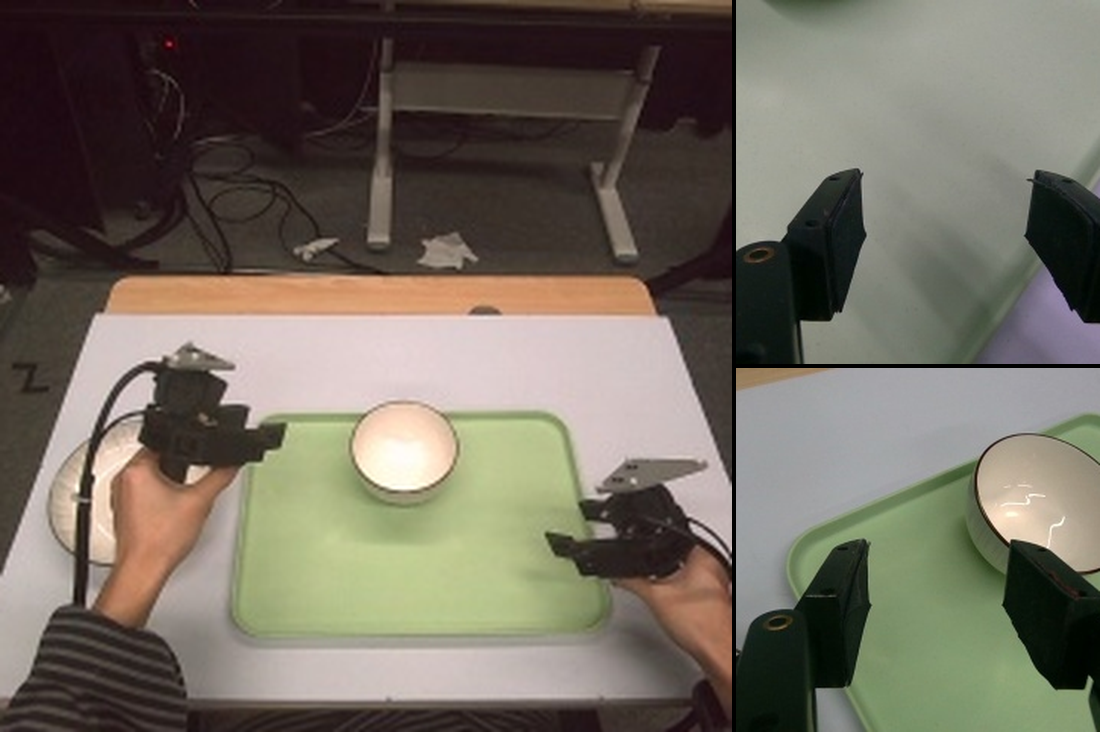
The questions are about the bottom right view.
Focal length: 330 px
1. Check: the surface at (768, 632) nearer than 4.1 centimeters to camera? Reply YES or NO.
NO
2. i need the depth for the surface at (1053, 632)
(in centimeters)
8.2 centimeters
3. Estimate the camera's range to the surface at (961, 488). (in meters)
0.363 meters
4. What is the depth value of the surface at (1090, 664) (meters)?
0.079 meters
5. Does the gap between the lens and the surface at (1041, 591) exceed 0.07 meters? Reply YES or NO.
YES
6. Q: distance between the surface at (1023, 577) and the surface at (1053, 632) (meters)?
0.019 meters
